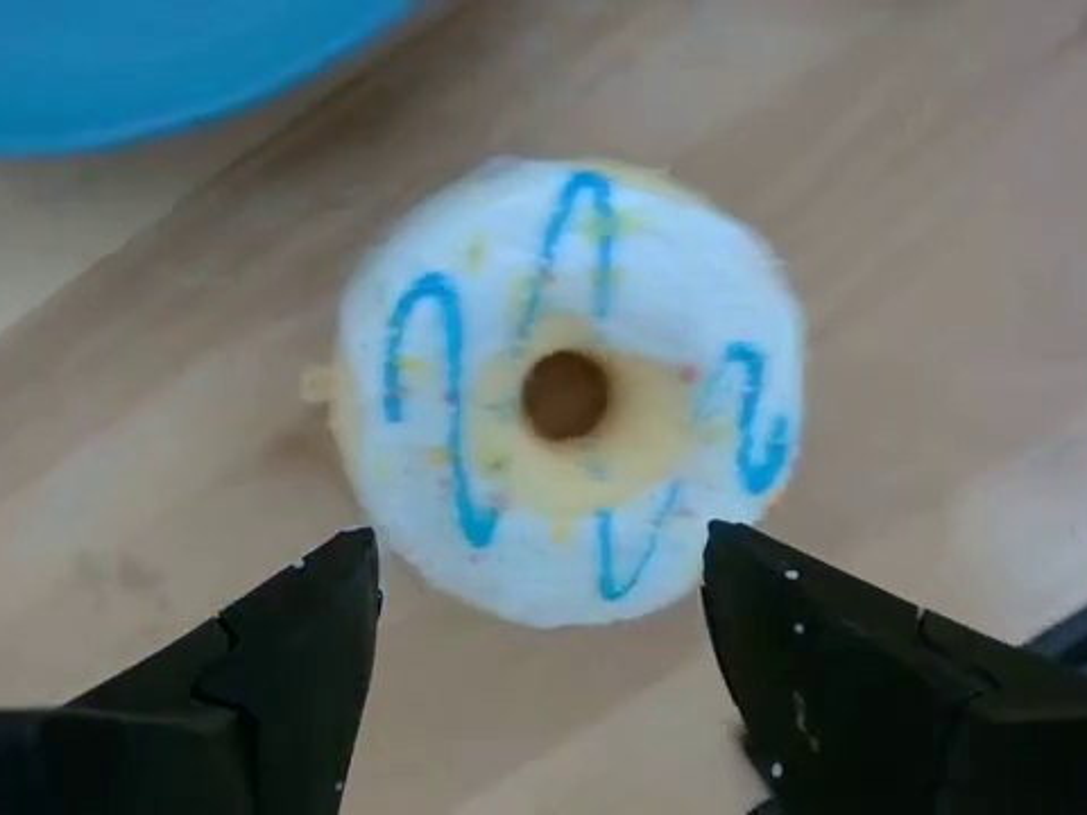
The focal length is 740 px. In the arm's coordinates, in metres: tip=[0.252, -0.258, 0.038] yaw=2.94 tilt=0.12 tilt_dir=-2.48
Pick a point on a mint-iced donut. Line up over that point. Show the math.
Mint-iced donut: at (569, 370)
Going straight down, the gripper lands at: (520, 505)
Error right in the picture ≈ 0.010 m
Error up in the picture ≈ 0.021 m
Picture right, in the arm's axes = (cos(yaw), sin(yaw)) = (cos(2.94), sin(2.94)) = (-0.980, 0.200)
Picture up, in the arm's axes = (-sin(yaw), cos(yaw)) = (-0.200, -0.980)
Move = error right × picture right + error up × picture up = 0.010 × (-0.980, 0.200) + 0.021 × (-0.200, -0.980) = (-0.014, -0.019) m
New position = tip + move = (0.252, -0.258) + (-0.014, -0.019) = (0.238, -0.277) m
Length of the move = √((-0.014)² + (-0.019)²) = 0.024 m
Lined up before moving (within 0.02 m)? 0.024 ≥ 0.02, so no
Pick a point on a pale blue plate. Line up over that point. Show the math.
Pale blue plate: at (12, 78)
Going straight down, the gripper lands at: (520, 505)
Error right in the picture ≈ -0.085 m
Error up in the picture ≈ 0.070 m
Picture right, in the arm's axes = (cos(yaw), sin(yaw)) = (cos(2.94), sin(2.94)) = (-0.980, 0.200)
Picture up, in the arm's axes = (-sin(yaw), cos(yaw)) = (-0.200, -0.980)
Move = error right × picture right + error up × picture up = -0.085 × (-0.980, 0.200) + 0.070 × (-0.200, -0.980) = (0.069, -0.086) m
New position = tip + move = (0.252, -0.258) + (0.069, -0.086) = (0.321, -0.344) m
Length of the move = √(0.069² + (-0.086)²) = 0.110 m
Lined up before moving (within 0.02 m)? 0.110 ≥ 0.02, so no
